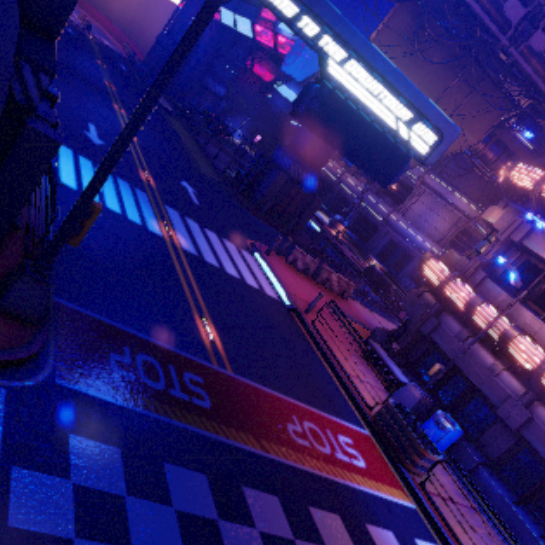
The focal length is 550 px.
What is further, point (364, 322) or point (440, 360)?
point (364, 322)

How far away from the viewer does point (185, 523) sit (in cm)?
856

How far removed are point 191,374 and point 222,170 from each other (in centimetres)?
2769

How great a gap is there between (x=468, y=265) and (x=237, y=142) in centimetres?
4314

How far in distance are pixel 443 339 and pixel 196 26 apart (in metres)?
16.7

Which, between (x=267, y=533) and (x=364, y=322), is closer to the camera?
(x=267, y=533)

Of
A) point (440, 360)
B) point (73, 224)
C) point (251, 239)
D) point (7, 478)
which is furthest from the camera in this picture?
point (251, 239)

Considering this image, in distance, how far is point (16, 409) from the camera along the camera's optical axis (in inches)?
313

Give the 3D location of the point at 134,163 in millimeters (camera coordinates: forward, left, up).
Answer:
(24724, 6389, 4954)

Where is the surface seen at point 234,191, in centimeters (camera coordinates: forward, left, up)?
(3489, 255, 509)

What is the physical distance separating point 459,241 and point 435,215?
3.93 m

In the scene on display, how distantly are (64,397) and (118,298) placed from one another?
4439 mm

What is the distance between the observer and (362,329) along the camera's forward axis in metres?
27.0

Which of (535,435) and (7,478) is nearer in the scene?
(7,478)

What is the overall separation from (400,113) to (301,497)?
307 inches

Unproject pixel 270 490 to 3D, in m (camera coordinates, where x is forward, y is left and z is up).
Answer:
(10.95, 0.08, -4.32)

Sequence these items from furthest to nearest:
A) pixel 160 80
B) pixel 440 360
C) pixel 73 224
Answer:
1. pixel 440 360
2. pixel 73 224
3. pixel 160 80

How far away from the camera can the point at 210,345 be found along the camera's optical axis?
14.5 meters

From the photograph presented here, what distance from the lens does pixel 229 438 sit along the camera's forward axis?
1144 cm

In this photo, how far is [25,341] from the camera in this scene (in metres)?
9.05

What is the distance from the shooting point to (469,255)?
23016 millimetres

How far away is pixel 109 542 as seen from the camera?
23.7 ft

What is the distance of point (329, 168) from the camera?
6224cm
